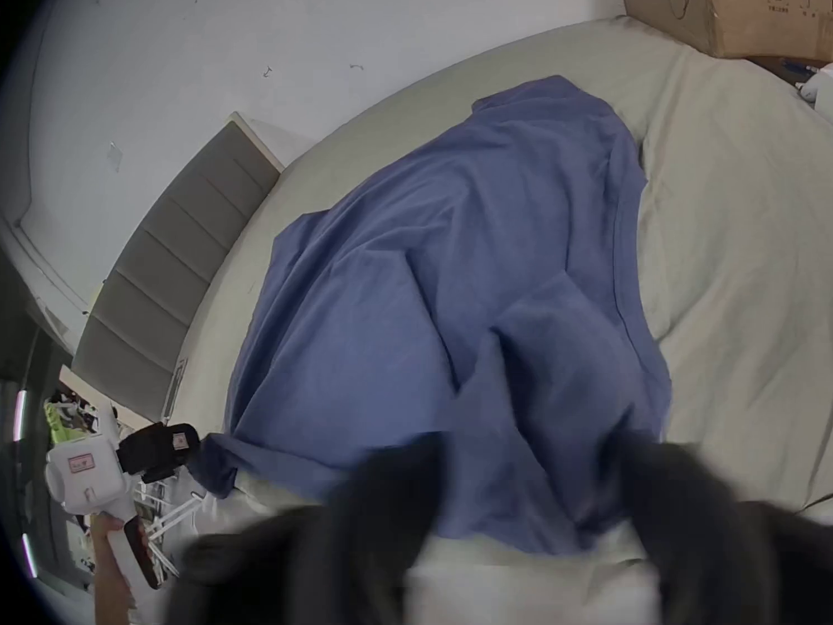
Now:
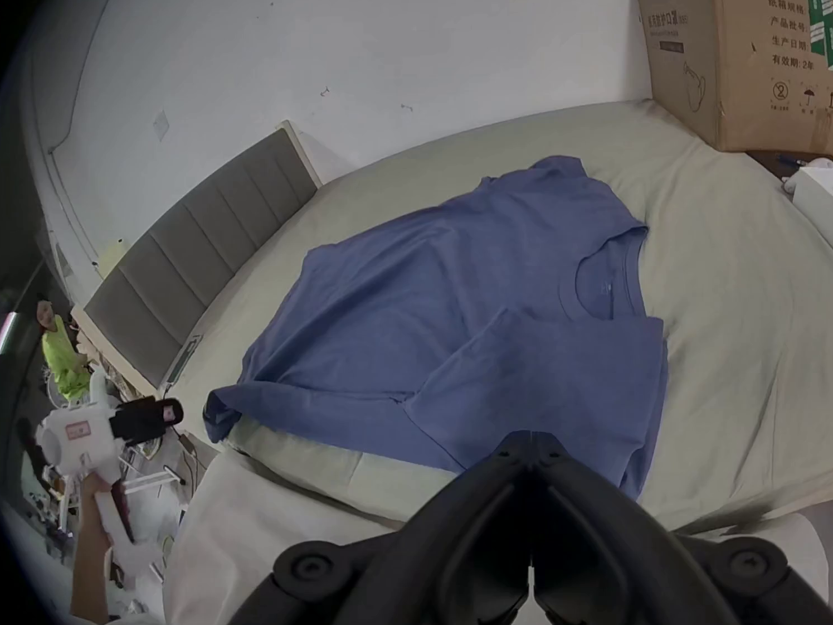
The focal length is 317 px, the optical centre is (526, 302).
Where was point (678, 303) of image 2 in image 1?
[715, 236]
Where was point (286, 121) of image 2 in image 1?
[234, 112]
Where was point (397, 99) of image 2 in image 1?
[345, 60]
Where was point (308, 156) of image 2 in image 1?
[265, 142]
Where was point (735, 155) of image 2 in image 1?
[735, 61]
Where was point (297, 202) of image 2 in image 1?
[261, 192]
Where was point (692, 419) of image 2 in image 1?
[757, 406]
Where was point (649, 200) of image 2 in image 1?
[650, 113]
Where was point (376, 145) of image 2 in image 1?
[333, 113]
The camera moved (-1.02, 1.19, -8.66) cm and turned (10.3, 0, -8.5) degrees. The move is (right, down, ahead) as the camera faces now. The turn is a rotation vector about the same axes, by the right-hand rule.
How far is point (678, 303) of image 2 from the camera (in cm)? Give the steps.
Match in image 1: (715, 236)
Lens distortion: too large to triangulate
Estimated depth ≈ 30.0 cm
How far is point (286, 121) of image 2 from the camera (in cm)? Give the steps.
Match in image 1: (234, 112)
Lens distortion: too large to triangulate
Estimated depth ≈ 103.9 cm
